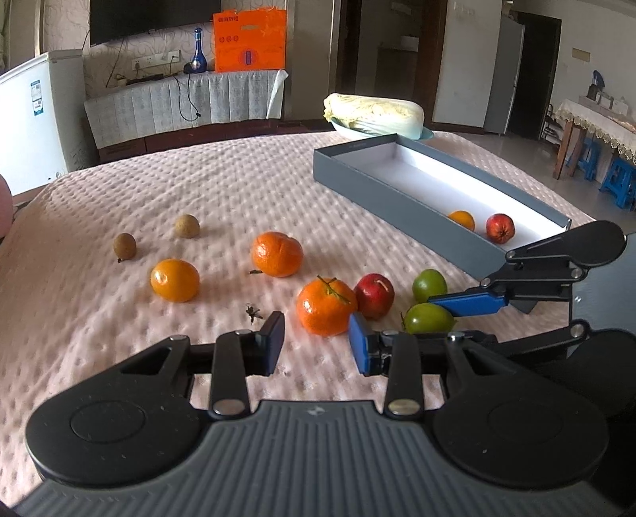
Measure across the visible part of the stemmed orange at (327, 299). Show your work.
True size ≈ 3.9 cm
Edge pixels: (311, 333), (338, 279)
Size in the image = √((338 - 311)² + (333 - 279)²) = 60 px
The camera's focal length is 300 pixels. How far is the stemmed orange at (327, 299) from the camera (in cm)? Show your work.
Distance = focal length · true size / size in the image = 300 · 3.9 / 60 = 19.5 cm
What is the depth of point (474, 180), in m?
0.37
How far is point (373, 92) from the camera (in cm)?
337.1
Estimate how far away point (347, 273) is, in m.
0.25
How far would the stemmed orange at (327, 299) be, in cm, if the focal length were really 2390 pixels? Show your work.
Distance = focal length · true size / size in the image = 2390 · 3.9 / 60 = 155.3 cm
